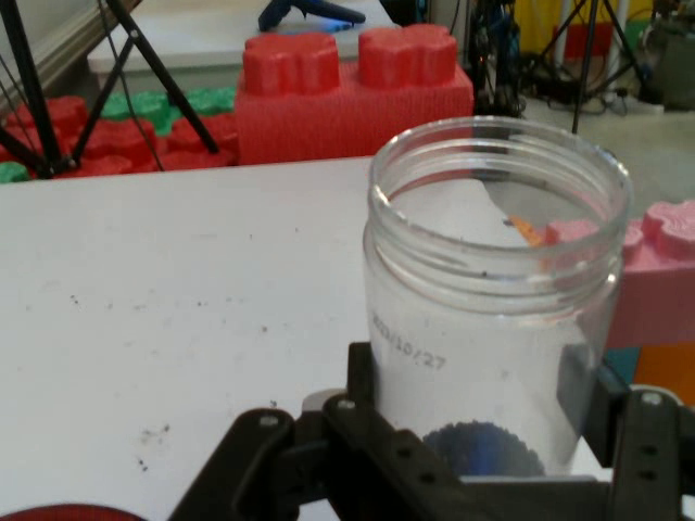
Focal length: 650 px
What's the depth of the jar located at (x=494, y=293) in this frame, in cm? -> Roughly 13.0 cm.
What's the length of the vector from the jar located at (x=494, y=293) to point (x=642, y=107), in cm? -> Approximately 258.5 cm.
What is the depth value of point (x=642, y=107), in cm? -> Roughly 242.4 cm from the viewpoint.
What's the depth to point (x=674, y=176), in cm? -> Looks like 194.7 cm.
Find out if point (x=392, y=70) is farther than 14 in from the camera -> Yes.
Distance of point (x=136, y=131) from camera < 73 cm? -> No.
